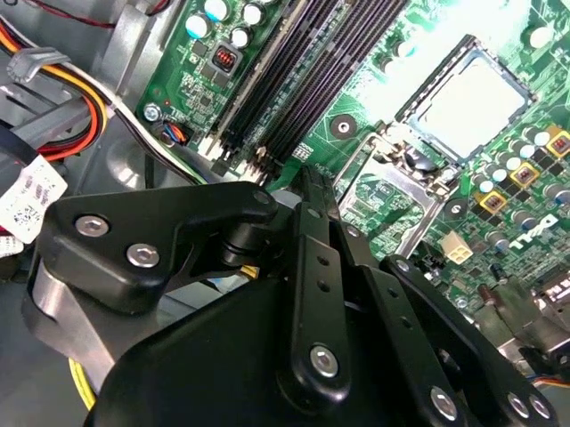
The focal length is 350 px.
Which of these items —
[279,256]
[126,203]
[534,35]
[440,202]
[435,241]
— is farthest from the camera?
[435,241]

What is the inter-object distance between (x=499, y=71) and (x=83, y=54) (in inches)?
7.01

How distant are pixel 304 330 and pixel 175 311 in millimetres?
186

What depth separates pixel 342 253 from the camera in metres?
0.115

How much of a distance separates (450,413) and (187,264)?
0.072 meters

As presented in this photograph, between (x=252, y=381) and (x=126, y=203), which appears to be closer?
(x=252, y=381)

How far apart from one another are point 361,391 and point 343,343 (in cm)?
1.0

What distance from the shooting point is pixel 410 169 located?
16.4 cm

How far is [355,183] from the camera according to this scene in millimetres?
165

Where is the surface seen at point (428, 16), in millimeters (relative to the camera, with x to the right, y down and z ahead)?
(56, -76, 135)

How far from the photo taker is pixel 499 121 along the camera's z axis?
151mm

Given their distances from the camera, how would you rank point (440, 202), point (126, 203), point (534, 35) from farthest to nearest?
point (440, 202) > point (534, 35) > point (126, 203)

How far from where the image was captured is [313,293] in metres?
0.079

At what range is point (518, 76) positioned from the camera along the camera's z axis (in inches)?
5.75

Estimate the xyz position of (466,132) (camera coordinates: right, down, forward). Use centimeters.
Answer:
(8.0, -3.5, 15.3)

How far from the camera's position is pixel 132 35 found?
0.145 meters

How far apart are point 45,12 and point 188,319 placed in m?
0.155

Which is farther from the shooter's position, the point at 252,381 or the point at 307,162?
the point at 307,162

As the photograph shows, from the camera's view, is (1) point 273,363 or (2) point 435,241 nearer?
(1) point 273,363

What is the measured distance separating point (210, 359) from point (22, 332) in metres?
0.164

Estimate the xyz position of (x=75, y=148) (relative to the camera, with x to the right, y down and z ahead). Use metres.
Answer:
(-0.080, -0.024, 0.134)

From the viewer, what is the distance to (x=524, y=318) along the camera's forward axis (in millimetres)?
187

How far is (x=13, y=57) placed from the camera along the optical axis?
117mm
